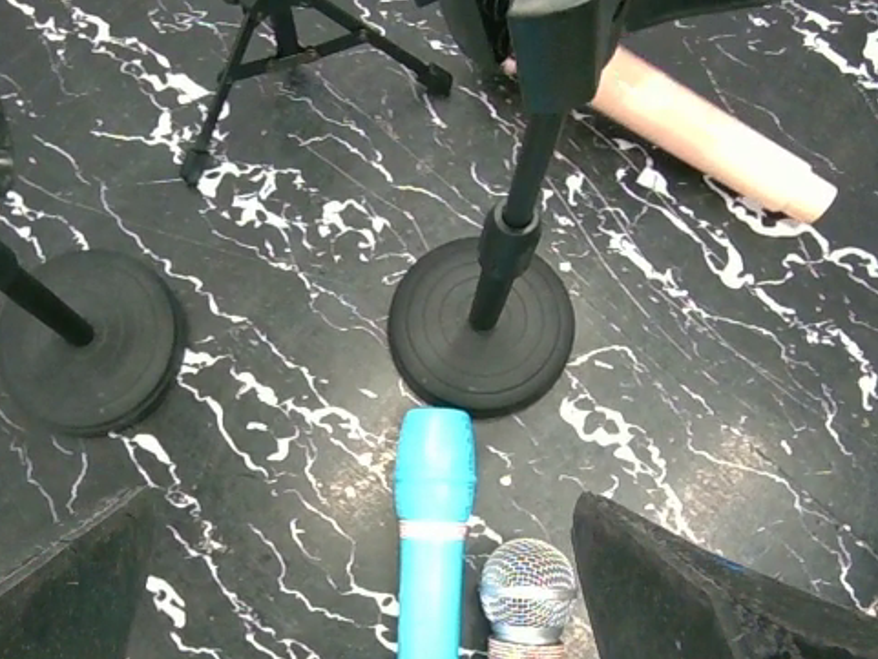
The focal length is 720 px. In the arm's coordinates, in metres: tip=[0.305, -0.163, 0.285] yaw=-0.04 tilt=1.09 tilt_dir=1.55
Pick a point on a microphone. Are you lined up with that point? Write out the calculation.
Microphone: at (528, 579)
Going straight down, the gripper lands at: (383, 551)
Gap right in the image ≈ 0.074 m
Gap up in the image ≈ -0.014 m
Image right, in the arm's axes = (cos(yaw), sin(yaw)) = (cos(-0.04), sin(-0.04)) = (0.999, -0.040)
Image up, in the arm's axes = (-sin(yaw), cos(yaw)) = (0.040, 0.999)
Move = gap right * image right + gap up * image up = 0.074 * (0.999, -0.040) + (-0.014) * (0.040, 0.999) = (0.073, -0.017) m
Goal = tip + move = (0.305, -0.163) + (0.073, -0.017) = (0.378, -0.180) m
Length of the move = sqrt(0.073^2 + (-0.017)^2) = 0.075 m
Lined up (within 0.02 m)? 0.075 >= 0.02, so no
